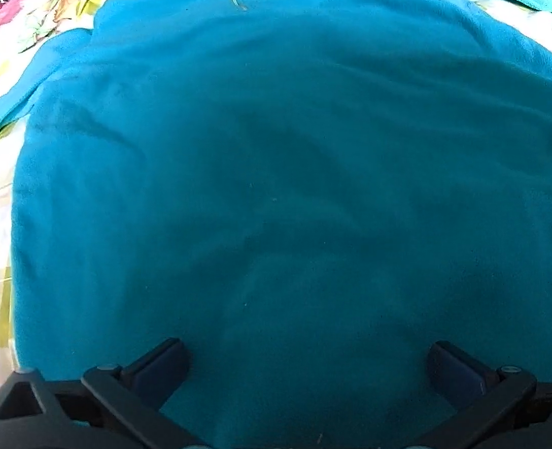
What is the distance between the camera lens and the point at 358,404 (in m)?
0.124

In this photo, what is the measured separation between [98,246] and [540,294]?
0.223 metres

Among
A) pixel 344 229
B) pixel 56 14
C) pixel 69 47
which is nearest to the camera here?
pixel 344 229

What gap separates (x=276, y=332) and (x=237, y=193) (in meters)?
0.081

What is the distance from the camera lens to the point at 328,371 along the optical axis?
0.133 m

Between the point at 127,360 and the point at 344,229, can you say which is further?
the point at 344,229

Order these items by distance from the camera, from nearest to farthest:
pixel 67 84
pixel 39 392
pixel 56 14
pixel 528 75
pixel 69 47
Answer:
pixel 39 392 → pixel 528 75 → pixel 67 84 → pixel 69 47 → pixel 56 14

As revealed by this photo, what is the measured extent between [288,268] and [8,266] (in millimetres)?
189

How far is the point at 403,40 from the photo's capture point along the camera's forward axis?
283 mm

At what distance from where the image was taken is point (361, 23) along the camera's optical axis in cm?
30.9

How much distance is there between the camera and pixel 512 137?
0.657 feet

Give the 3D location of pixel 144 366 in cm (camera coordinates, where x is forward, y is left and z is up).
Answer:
(11.0, 4.3, -4.4)

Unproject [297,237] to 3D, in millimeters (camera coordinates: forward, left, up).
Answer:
(174, -10, -6)

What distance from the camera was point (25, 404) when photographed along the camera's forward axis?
0.242 feet

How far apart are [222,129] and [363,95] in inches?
3.77

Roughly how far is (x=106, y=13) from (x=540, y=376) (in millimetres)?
523

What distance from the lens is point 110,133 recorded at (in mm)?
248

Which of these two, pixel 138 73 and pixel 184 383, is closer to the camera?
pixel 184 383

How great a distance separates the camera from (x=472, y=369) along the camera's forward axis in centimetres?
9.7

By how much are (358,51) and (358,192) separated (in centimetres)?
15.8

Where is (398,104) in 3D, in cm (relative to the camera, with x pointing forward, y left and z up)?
(23.3, -7.9, 8.1)

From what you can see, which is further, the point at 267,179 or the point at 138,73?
the point at 138,73

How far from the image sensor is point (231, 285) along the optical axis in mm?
164
